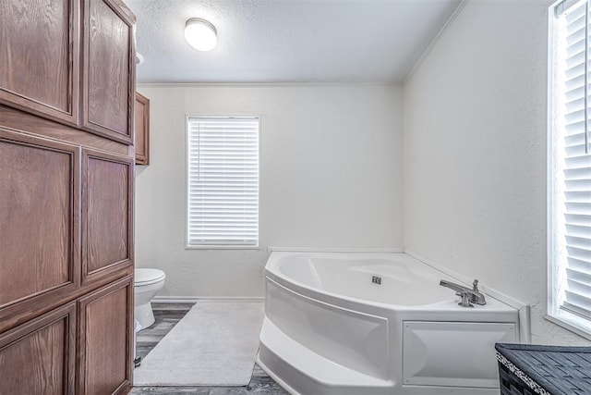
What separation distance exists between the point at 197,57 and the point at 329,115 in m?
1.39

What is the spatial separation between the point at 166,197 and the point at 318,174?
1667 mm

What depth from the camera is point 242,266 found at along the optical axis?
297cm

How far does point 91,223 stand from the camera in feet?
3.67

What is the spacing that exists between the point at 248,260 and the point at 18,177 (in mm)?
2294

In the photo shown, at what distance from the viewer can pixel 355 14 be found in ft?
6.25

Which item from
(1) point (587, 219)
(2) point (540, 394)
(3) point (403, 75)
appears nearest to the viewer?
(2) point (540, 394)

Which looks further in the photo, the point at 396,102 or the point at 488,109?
the point at 396,102

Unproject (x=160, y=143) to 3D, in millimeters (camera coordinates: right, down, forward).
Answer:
(-1476, -584, 2982)

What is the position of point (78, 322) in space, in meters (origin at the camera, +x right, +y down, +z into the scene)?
(-0.83, 0.48, 1.05)

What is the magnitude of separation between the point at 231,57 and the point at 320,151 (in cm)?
124

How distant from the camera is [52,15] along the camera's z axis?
916 mm

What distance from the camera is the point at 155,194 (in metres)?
2.98

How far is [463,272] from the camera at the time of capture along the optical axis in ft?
6.00

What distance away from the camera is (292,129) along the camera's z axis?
9.72 ft

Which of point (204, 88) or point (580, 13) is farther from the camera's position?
point (204, 88)

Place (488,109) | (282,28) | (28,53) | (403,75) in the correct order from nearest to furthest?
1. (28,53)
2. (488,109)
3. (282,28)
4. (403,75)

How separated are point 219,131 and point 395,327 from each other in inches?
98.4

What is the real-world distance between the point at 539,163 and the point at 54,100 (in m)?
1.95

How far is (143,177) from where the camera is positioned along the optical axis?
2.98 m

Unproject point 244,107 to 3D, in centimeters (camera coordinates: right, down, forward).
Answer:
(-56, -98, 298)

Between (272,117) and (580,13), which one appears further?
(272,117)

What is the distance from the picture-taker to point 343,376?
1.53 m
